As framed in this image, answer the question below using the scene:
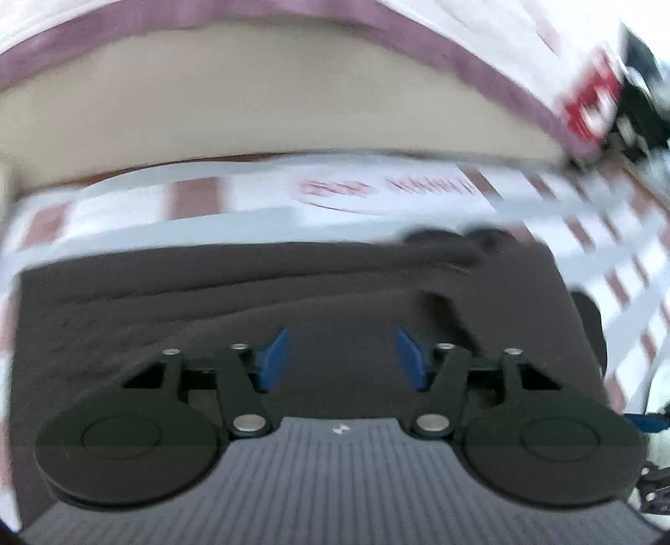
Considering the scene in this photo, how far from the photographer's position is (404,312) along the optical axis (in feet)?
0.832

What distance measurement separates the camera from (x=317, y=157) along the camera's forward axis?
1.351 ft

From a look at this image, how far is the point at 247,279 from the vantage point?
26.4cm

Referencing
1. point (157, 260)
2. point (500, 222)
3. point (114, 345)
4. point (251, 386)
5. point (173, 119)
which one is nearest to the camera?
point (251, 386)

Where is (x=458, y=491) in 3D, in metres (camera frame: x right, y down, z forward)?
(0.020, 0.039, 0.041)

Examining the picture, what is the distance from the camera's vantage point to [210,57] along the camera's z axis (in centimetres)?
26.3

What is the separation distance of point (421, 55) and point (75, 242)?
0.461 m

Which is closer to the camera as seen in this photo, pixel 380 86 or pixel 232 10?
pixel 232 10

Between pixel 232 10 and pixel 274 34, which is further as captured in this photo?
pixel 274 34

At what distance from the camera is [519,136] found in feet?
1.661

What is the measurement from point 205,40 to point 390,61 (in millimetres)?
218

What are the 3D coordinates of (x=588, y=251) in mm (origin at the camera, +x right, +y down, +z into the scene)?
(453, -18, 442)

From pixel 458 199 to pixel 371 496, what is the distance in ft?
1.431

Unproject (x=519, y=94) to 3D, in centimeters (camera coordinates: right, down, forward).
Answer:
(28.7, -26.4, 39.1)

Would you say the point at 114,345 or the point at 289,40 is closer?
the point at 114,345

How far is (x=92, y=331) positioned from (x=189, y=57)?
283mm

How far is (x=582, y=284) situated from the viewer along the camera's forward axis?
1.245 feet

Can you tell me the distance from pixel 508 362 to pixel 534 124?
583 mm

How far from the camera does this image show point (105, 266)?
0.236m

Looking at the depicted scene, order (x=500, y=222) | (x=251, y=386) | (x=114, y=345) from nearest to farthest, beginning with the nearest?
(x=251, y=386) → (x=114, y=345) → (x=500, y=222)

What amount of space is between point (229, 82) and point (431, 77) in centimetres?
26.1

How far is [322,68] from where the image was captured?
0.317 m

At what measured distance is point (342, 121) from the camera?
0.389 m
